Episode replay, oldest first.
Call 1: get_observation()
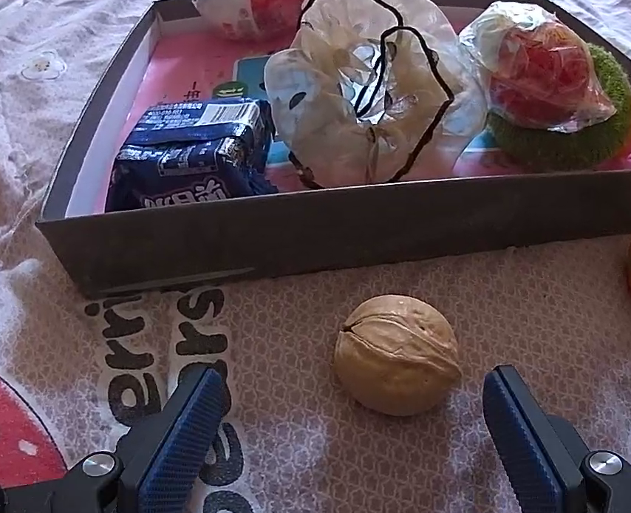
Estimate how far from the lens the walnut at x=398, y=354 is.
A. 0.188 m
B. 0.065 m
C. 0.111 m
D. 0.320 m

C

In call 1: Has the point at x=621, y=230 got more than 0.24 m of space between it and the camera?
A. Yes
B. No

B

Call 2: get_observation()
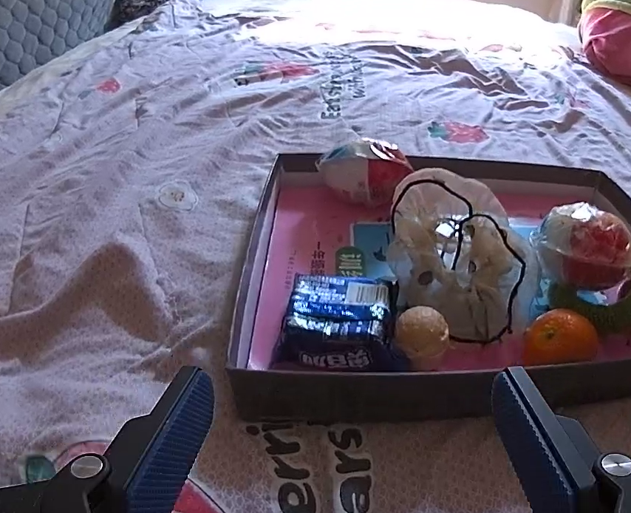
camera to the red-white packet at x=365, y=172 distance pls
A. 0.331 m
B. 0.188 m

A

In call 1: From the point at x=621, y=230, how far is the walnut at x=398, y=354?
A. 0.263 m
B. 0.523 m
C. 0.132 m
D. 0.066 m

C

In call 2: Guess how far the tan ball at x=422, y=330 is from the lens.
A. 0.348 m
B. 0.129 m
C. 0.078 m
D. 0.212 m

D

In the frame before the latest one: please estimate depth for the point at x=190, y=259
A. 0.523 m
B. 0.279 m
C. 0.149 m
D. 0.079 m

C

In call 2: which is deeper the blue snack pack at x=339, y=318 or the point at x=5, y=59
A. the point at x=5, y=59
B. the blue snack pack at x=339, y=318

A

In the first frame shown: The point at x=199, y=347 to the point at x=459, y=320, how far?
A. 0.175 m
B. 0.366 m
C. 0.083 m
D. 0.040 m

C

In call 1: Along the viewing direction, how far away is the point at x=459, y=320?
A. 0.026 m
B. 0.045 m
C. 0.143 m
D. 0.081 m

C

